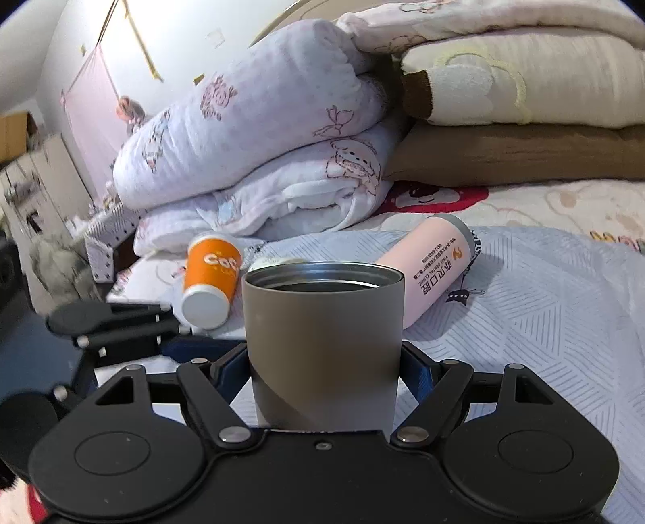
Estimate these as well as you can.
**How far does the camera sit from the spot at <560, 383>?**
about 15.2 cm

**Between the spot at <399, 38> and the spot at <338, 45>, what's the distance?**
about 10.7 cm

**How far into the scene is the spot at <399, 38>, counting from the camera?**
about 35.0 cm

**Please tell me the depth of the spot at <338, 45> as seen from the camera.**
about 34.0 cm

